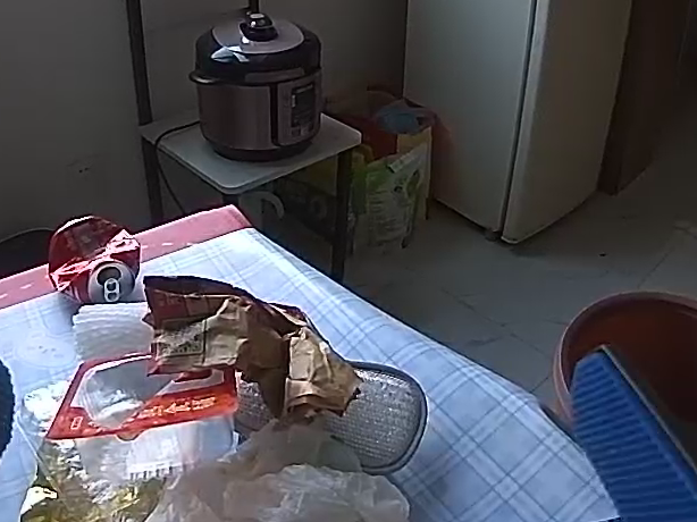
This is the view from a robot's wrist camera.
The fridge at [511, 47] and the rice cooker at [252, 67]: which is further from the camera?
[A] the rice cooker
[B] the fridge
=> B
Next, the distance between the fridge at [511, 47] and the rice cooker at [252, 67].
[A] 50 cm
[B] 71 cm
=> B
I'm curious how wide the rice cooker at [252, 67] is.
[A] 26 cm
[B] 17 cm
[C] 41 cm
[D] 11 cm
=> A
